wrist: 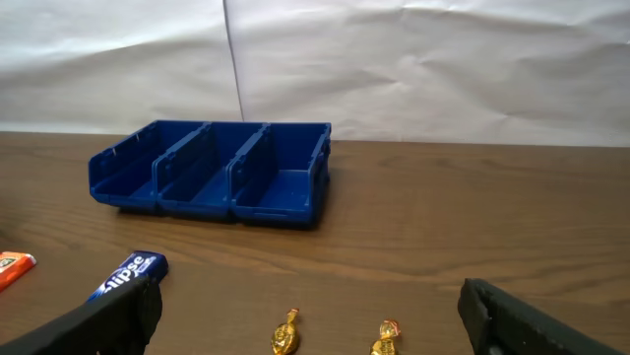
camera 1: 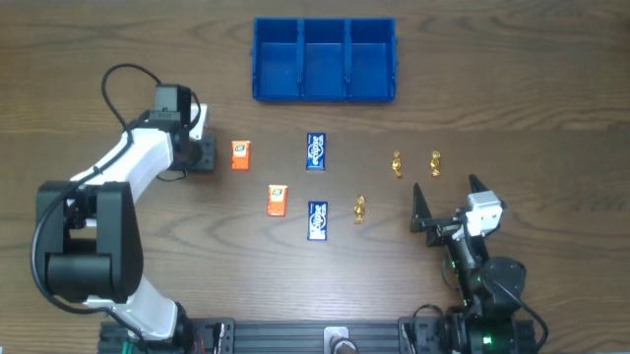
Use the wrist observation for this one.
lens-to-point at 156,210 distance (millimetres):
415
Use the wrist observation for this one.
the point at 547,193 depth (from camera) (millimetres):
434
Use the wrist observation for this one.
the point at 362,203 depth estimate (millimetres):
437
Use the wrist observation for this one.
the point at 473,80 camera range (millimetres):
512
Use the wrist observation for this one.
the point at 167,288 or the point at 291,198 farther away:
point at 291,198
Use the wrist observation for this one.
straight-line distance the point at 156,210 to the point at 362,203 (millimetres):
270
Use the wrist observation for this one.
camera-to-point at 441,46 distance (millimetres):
496
